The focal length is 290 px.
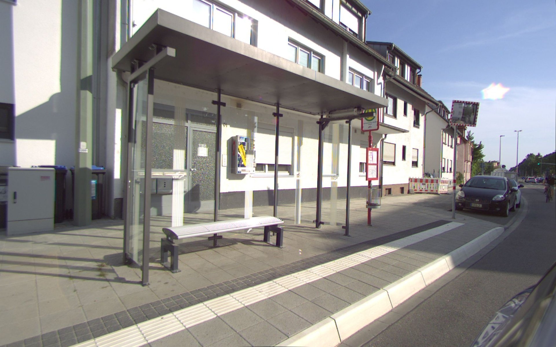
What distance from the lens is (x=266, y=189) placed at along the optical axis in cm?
905

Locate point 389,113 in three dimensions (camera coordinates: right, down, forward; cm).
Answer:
(674, -321, 1683)

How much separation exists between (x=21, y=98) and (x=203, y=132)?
12.0ft

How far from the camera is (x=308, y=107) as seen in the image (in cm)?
571

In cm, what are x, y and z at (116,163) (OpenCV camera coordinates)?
(-326, -14, 595)

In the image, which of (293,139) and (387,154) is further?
(387,154)

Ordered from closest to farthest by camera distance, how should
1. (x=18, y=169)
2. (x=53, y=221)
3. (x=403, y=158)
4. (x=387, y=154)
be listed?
(x=18, y=169) < (x=53, y=221) < (x=387, y=154) < (x=403, y=158)

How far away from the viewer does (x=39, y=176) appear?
4.87 meters

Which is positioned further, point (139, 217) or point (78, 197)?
point (139, 217)

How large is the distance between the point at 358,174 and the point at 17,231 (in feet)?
150

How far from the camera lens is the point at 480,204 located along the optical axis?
1063 centimetres

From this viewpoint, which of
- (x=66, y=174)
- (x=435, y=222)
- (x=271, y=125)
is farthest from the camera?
(x=271, y=125)

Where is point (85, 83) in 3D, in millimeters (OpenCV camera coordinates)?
(-3443, -1533, 5246)

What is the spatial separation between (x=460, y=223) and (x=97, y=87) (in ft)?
30.5

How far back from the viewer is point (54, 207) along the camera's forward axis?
5.42 meters

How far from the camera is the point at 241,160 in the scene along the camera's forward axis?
26.1 ft

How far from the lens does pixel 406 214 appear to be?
8.47 m

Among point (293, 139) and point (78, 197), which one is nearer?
point (78, 197)

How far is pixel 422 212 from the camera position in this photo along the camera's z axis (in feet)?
30.7

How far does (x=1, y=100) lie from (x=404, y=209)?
35.1 feet

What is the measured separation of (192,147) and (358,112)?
4047 mm

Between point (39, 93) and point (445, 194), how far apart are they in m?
20.6

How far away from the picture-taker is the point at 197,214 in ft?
22.4
